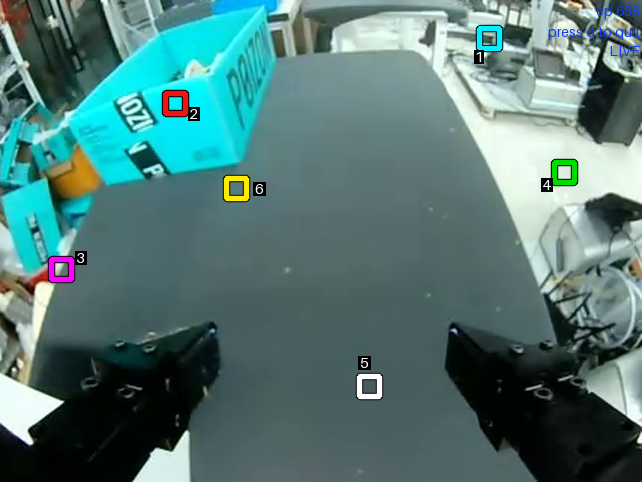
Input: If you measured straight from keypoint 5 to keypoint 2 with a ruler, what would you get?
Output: Around 41.4 centimetres
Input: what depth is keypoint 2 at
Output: Around 37.1 centimetres
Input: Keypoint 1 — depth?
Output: Around 231.1 centimetres
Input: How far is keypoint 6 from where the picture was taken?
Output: Around 44.0 centimetres
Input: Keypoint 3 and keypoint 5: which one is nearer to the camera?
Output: Keypoint 5
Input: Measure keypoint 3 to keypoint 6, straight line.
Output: Around 33.5 centimetres
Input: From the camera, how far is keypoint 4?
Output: Around 133.5 centimetres
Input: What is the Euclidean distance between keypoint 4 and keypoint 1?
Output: Around 190.2 centimetres
